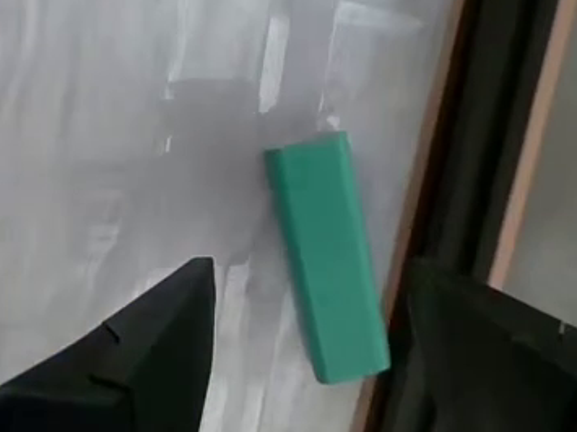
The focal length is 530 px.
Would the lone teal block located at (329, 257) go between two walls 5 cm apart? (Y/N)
Y
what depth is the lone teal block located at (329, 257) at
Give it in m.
0.166 m
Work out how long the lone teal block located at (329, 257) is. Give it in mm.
80 mm
